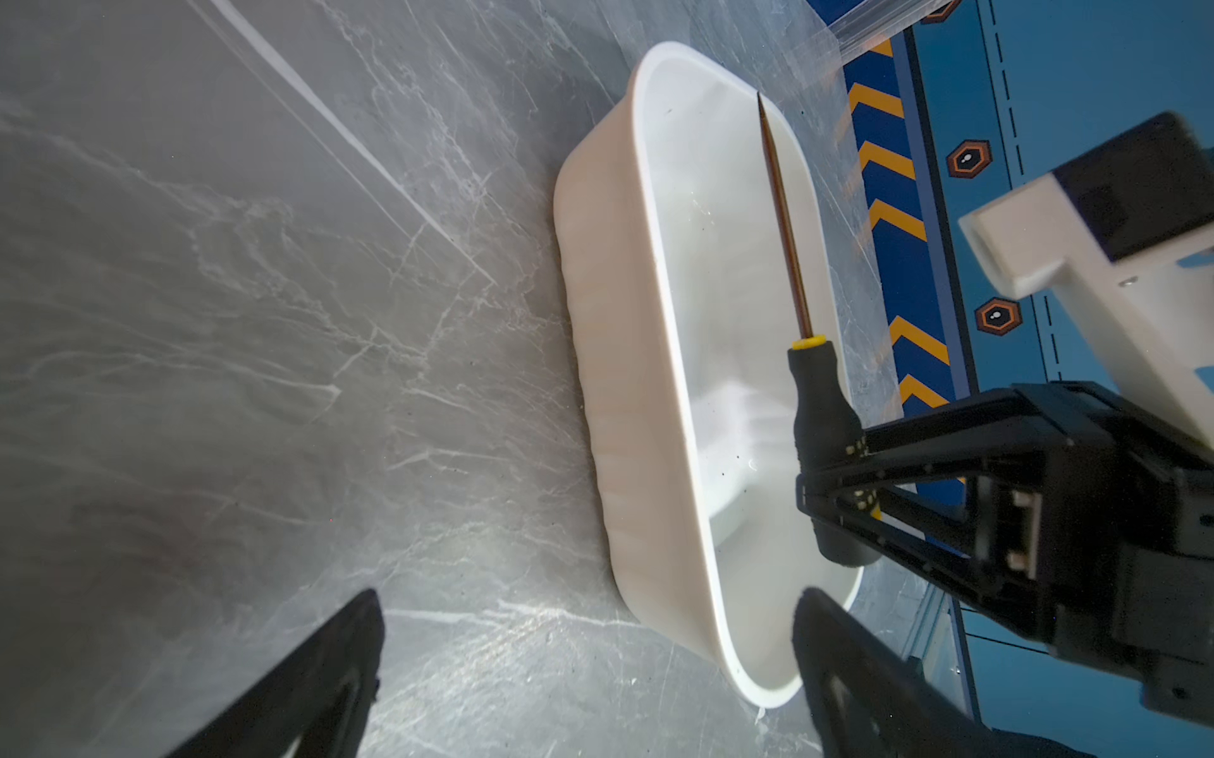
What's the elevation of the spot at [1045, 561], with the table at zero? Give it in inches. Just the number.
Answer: 5.5
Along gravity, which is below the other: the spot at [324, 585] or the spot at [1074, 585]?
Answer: spot at [324, 585]
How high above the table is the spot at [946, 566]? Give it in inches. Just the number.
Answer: 4.5
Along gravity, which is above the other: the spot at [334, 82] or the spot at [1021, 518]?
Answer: spot at [1021, 518]
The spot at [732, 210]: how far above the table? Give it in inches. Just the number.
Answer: 0.9
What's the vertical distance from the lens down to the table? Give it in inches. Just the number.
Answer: 5.9
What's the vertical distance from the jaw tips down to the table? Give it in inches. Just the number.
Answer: 2.9
